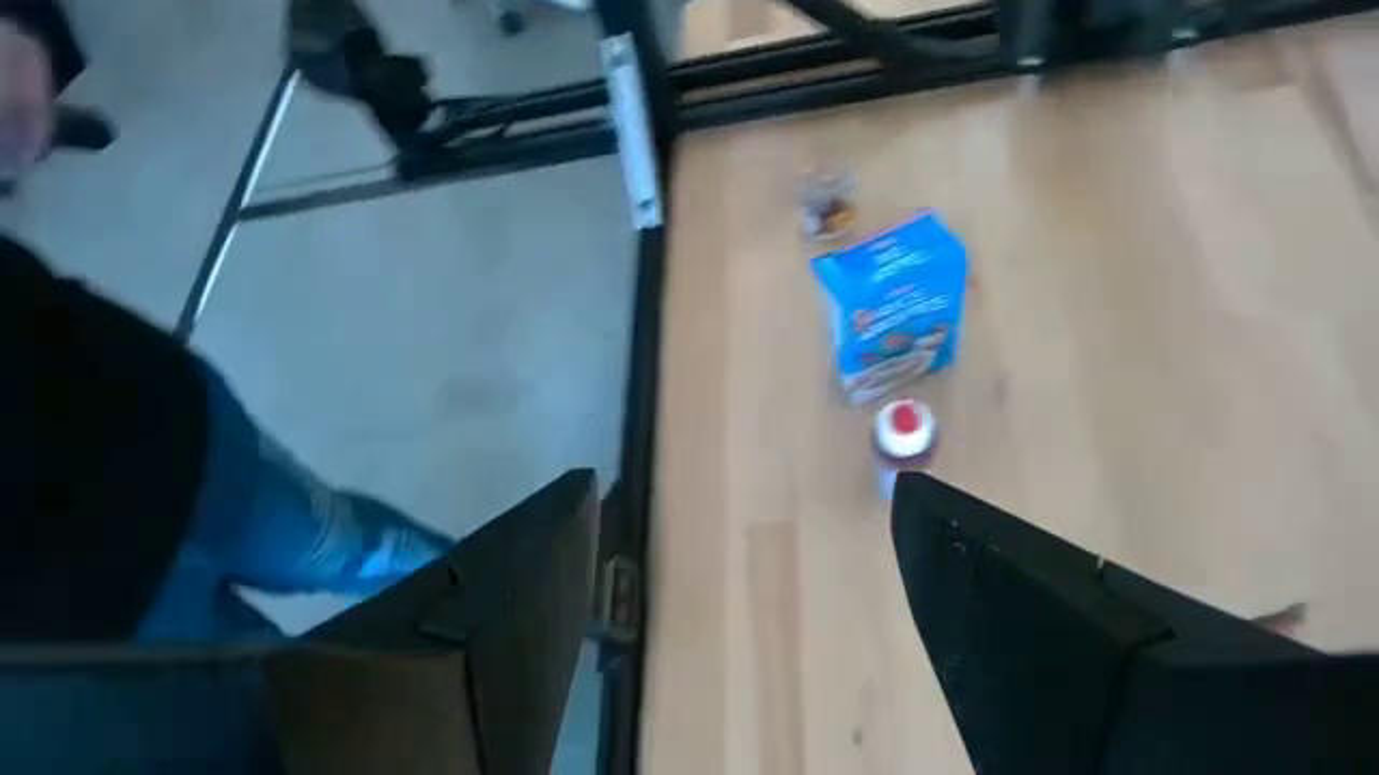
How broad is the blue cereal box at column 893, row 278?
I'd estimate 7.9 cm.
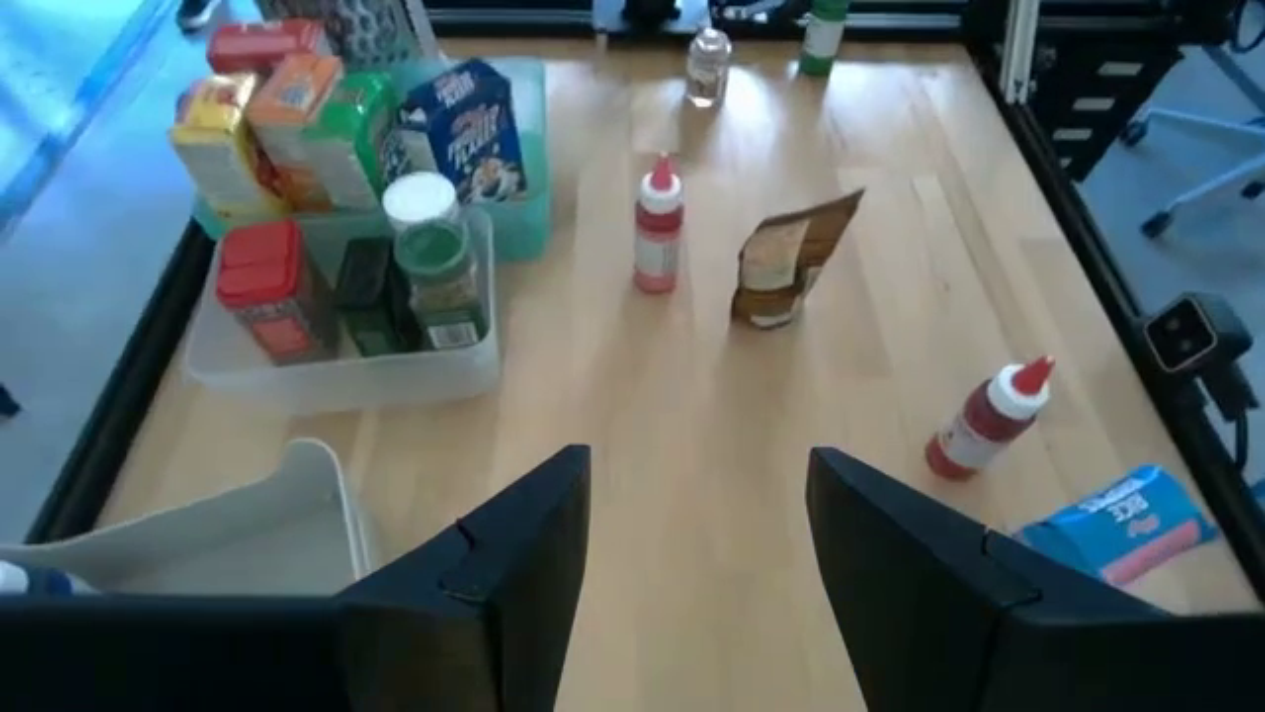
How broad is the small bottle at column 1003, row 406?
I'd estimate 3.3 cm.
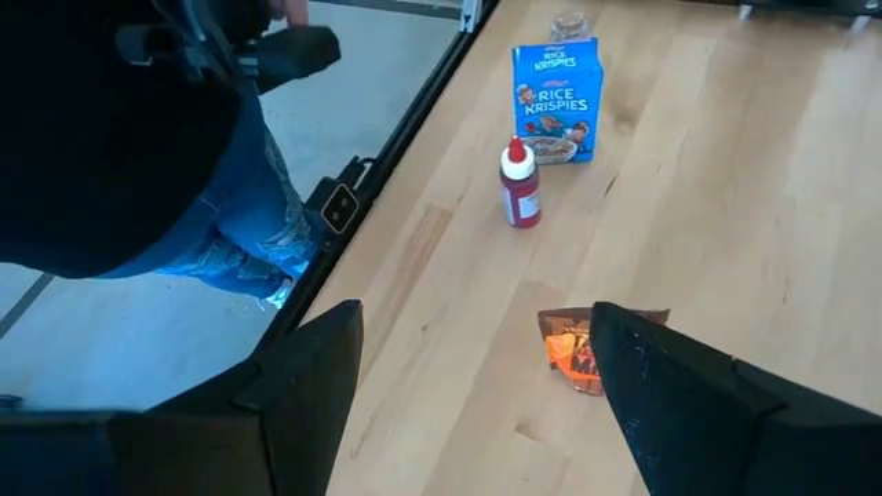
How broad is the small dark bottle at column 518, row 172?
I'd estimate 3.1 cm.
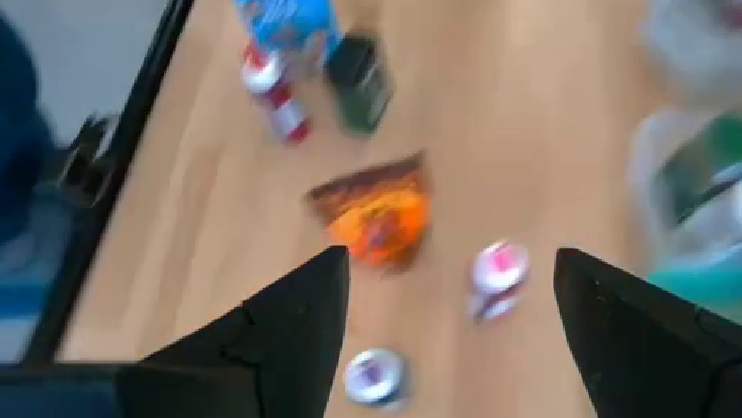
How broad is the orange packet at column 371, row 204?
I'd estimate 7.4 cm.
